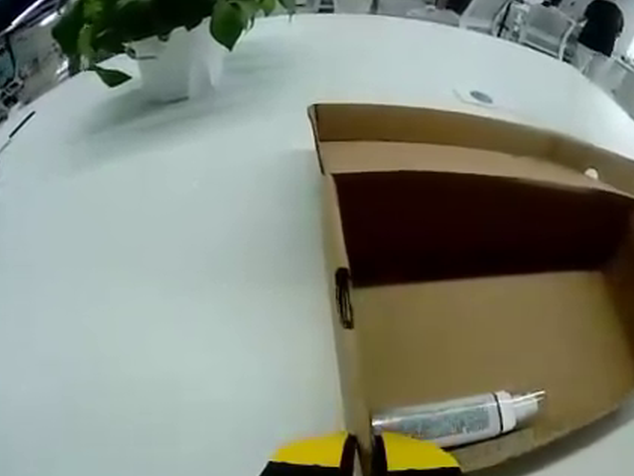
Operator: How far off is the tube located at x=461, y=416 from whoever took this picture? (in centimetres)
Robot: 14.3 cm
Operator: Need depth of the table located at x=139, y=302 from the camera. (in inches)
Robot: 9.2 in
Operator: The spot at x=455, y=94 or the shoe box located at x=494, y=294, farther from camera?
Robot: The spot at x=455, y=94
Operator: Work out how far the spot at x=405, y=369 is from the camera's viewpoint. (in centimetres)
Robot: 18.9 cm
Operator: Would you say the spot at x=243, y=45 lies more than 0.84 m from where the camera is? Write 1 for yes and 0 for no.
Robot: 0
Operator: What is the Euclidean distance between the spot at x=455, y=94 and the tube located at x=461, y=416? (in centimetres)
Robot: 47.0 cm
